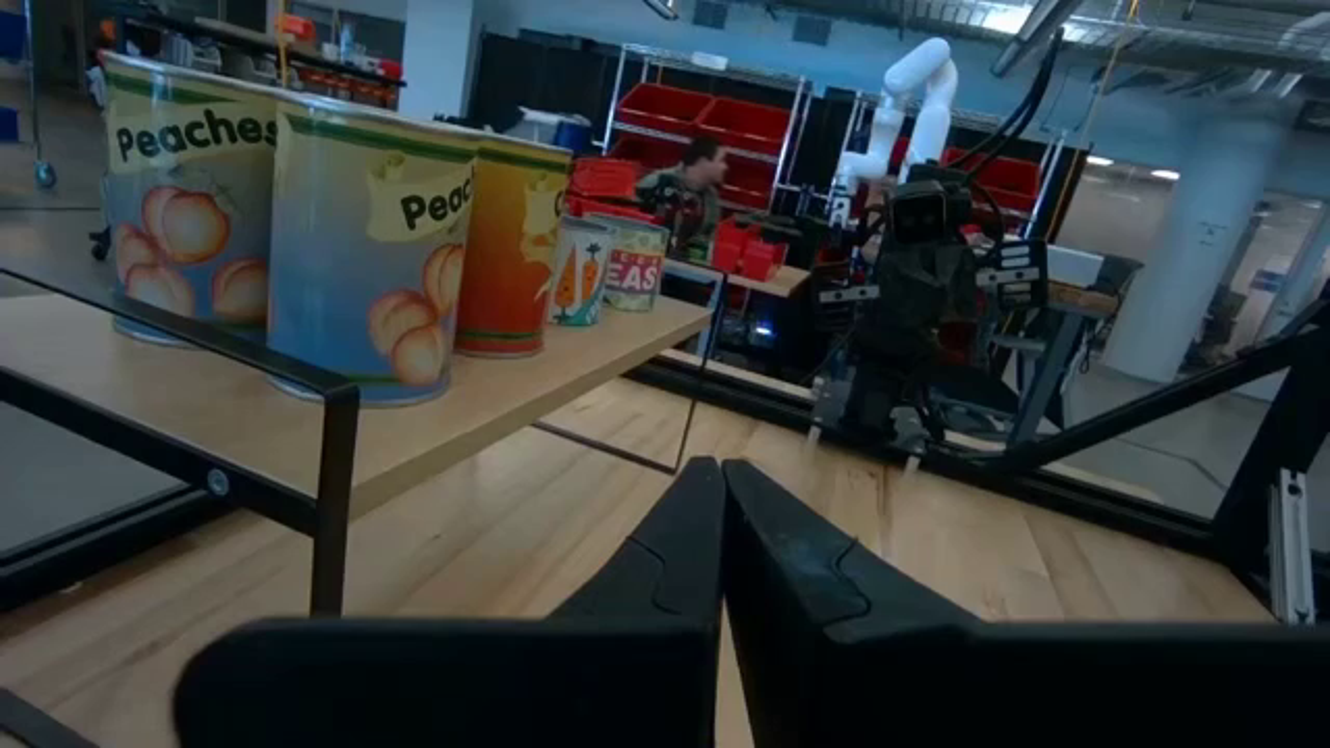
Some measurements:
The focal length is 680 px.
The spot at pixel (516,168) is 23.6 centimeters above the table.
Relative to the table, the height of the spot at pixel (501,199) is 22.2 centimeters.
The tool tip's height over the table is 20.4 centimeters.
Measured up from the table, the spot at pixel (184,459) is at 14.2 centimeters.
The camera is 25.2 centimeters above the table.
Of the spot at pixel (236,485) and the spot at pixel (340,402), the spot at pixel (236,485) is lower.
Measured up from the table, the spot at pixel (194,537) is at 0.0 centimeters.
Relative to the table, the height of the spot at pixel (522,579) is 0.0 centimeters.
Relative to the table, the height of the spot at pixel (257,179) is 21.5 centimeters.
